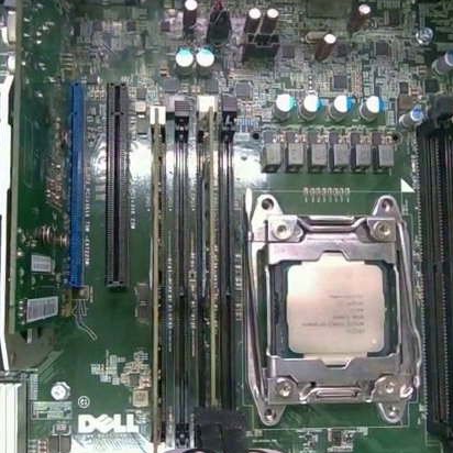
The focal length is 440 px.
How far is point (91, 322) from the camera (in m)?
0.19
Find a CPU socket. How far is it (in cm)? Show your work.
Position in the image: (335, 310)
Opposite edges: (332, 216), (332, 402)
Apparent size = 402 - 216 = 186 px
Physical size ≈ 8.3 cm
Depth = focal length · physical size / apparent size = 440 · 8.3 / 186 = 19.6 cm
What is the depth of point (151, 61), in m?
0.20
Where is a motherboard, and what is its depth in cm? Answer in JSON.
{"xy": [95, 57], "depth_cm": 20.1}
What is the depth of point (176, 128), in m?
0.19
